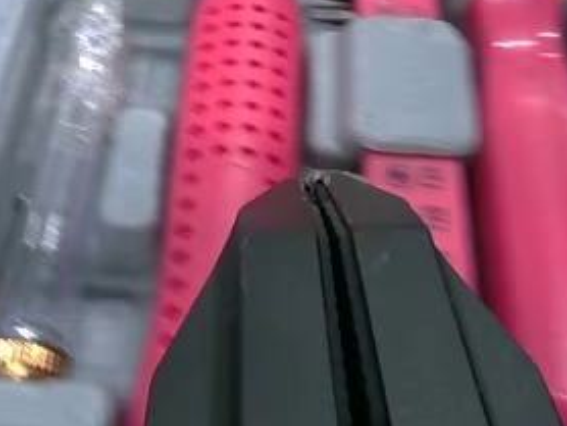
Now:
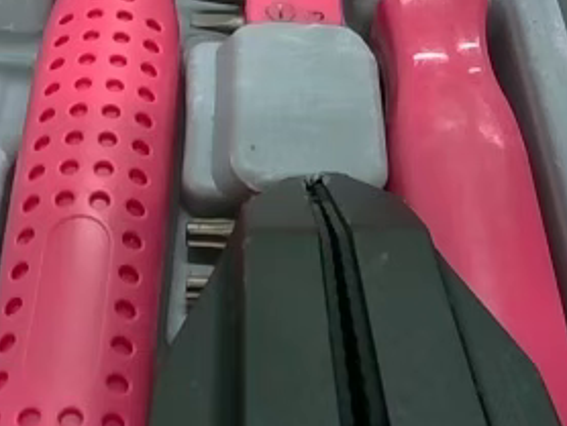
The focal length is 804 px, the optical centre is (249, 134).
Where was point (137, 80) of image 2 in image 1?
[271, 61]
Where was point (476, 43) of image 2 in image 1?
[554, 35]
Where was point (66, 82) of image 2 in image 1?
[213, 61]
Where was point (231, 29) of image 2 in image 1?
[343, 21]
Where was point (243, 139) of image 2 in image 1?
[359, 109]
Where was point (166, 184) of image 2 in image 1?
[297, 143]
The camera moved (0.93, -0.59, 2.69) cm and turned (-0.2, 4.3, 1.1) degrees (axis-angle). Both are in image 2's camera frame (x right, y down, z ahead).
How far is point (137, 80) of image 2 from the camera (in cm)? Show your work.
Same point in image 1: (271, 61)
Lens distortion: small
Corrected for the turn = (271, 61) rotated by (0.2, -4.3, -1.1) degrees = (209, 58)
Disparity in x = 209 − 137 = 72 px
Pixels from centre = 209 − 249 = -40 px
Depth = (focal length × move right − pixels from centre × move ahead) / disparity = (804 × 0.93 − (-40) × 2.69) / 72 = (747.72 − (-107.6)) / 72 = 855.32 / 72 = 11.9 cm
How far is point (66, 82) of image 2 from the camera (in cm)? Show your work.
Same point in image 1: (213, 61)
Lens distortion: small
Corrected for the turn = (213, 61) rotated by (0.2, -4.3, -1.1) degrees = (151, 59)
Disparity in x = 151 − 66 = 85 px
Pixels from centre = 151 − 249 = -98 px
Depth = (focal length × move right − pixels from centre × move ahead) / disparity = (804 × 0.93 − (-98) × 2.69) / 85 = (747.72 − (-263.62)) / 85 = 1011.34 / 85 = 11.9 cm
